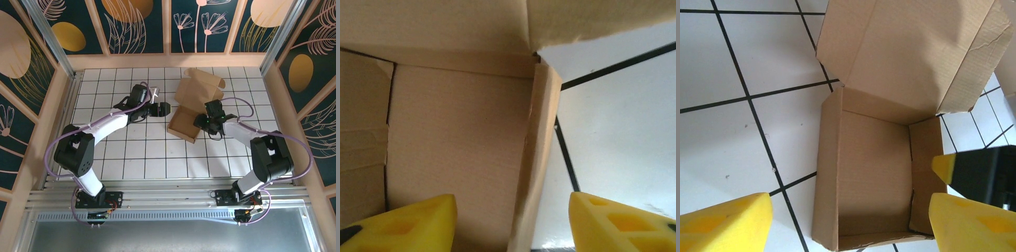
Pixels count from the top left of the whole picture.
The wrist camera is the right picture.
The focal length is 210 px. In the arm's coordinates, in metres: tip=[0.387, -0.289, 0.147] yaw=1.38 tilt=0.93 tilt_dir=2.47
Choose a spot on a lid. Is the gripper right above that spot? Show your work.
Lid: at (911, 48)
Going straight down, the gripper lands at: (777, 200)
Gap right in the picture ≈ 0.089 m
Gap up in the picture ≈ 0.144 m
Picture right, in the arm's axes = (cos(yaw), sin(yaw)) = (cos(1.38), sin(1.38)) = (0.190, 0.982)
Picture up, in the arm's axes = (-sin(yaw), cos(yaw)) = (-0.982, 0.190)
Move = gap right * picture right + gap up * picture up = 0.089 * (0.190, 0.982) + 0.144 * (-0.982, 0.190) = (-0.124, 0.115) m
New position = tip + move = (0.387, -0.289) + (-0.124, 0.115) = (0.263, -0.174) m
Distance to move = sqrt((-0.124)^2 + 0.115^2) = 0.169 m
Lined up (within 0.02 m)? 0.169 >= 0.02, so no
